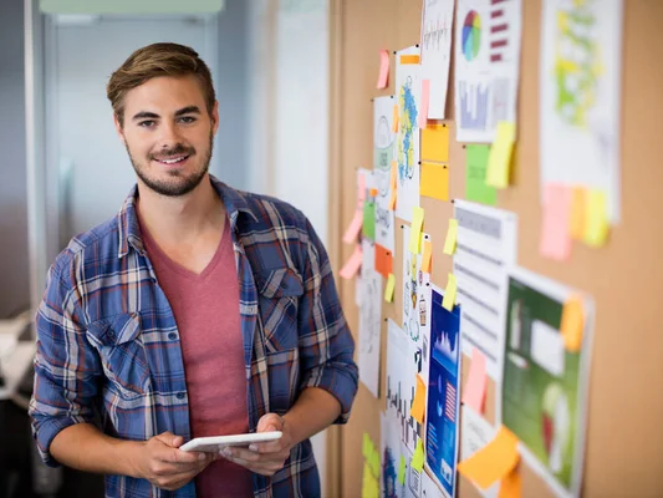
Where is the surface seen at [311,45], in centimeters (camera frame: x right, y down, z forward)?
(-7, -71, 283)

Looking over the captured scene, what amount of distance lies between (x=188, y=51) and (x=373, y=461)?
1.24 meters

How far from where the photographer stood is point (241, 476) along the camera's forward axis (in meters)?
1.79

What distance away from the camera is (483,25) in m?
1.35

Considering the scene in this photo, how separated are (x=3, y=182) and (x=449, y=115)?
3.01m

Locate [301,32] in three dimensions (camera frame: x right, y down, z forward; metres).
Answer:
(-0.11, -0.78, 2.92)

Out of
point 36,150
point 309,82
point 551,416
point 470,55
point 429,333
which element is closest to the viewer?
point 551,416

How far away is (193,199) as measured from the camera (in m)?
1.82

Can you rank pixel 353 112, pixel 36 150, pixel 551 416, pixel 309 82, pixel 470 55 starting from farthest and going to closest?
pixel 36 150, pixel 309 82, pixel 353 112, pixel 470 55, pixel 551 416

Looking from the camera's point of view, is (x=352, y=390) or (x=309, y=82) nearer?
(x=352, y=390)

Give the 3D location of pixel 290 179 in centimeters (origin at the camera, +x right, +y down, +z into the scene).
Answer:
(-16, -27, 316)

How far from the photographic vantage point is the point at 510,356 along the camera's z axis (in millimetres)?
1264

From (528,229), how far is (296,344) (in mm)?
798

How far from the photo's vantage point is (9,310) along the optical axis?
3.91m

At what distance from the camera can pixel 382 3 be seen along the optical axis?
2097mm

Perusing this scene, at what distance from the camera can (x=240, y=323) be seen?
177 centimetres

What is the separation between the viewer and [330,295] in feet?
6.34

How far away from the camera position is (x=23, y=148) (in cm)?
395

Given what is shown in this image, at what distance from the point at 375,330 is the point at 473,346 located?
83 centimetres

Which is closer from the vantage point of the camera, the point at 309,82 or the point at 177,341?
the point at 177,341

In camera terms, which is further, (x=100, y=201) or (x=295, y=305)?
(x=100, y=201)

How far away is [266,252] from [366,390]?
72 centimetres

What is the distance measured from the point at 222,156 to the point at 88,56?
73cm
